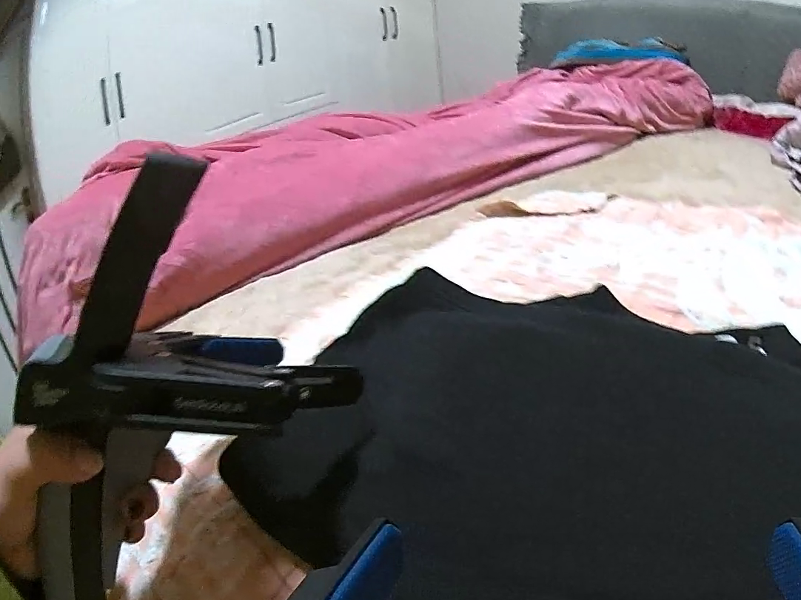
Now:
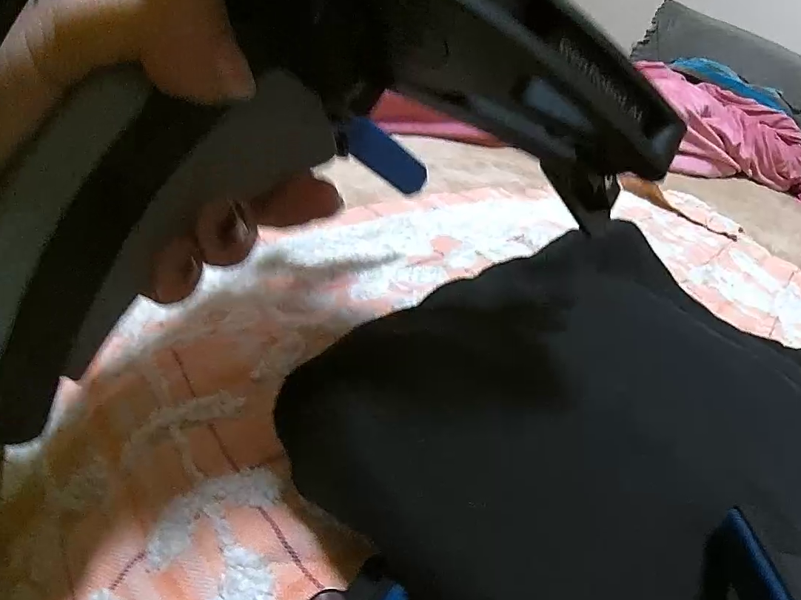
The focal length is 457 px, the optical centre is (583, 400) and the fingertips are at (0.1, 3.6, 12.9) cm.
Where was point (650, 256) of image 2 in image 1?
[444, 286]
